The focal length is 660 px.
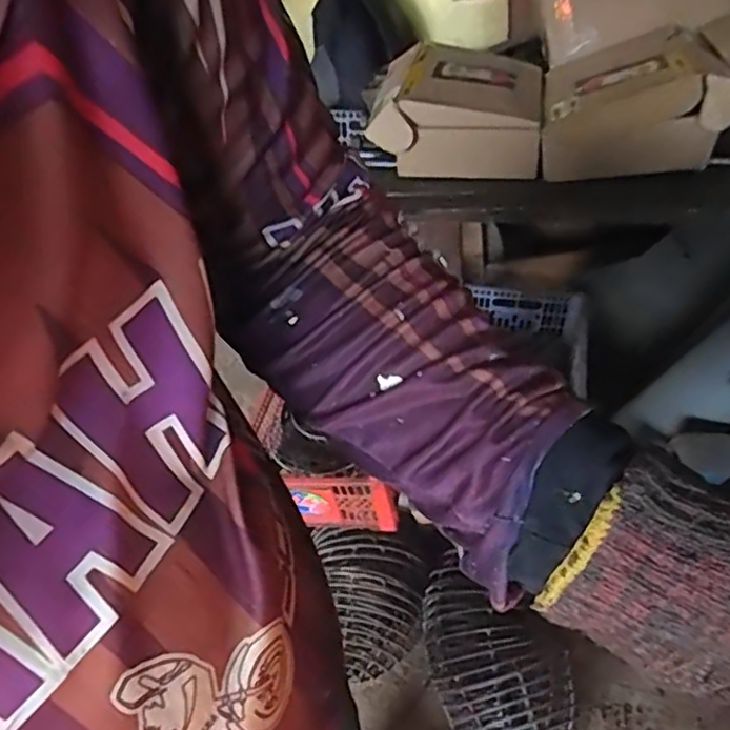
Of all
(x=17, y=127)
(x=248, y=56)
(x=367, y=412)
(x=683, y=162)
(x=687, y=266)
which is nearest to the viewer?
(x=17, y=127)

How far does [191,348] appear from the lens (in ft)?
0.761

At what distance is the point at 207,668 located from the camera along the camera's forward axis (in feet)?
0.731

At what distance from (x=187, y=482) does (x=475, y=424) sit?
109 mm

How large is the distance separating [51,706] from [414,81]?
1.000 m

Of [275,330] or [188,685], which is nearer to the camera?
[188,685]

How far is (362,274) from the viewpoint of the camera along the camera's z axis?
28.4 centimetres

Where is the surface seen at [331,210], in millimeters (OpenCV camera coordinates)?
(-14, -66, 295)

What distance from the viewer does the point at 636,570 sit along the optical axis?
7.89 inches

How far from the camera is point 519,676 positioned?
3.350 ft

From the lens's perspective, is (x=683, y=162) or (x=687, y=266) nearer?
(x=683, y=162)

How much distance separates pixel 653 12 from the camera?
1399mm

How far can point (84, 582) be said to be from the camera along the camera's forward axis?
0.209 m

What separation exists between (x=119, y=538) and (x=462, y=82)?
96.7 cm

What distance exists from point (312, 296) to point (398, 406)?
0.062 metres

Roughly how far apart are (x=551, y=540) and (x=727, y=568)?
5.4 centimetres

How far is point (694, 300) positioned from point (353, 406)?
1.669m

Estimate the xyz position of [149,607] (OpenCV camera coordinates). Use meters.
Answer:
(-0.071, 0.081, 0.218)

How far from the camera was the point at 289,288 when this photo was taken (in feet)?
0.946

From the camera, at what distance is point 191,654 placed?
221 millimetres

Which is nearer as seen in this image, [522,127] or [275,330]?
[275,330]

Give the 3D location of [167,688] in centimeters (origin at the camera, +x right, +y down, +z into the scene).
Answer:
(-6.5, 10.7, 21.3)

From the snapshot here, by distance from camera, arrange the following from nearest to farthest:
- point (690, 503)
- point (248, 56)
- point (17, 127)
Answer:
point (17, 127)
point (690, 503)
point (248, 56)
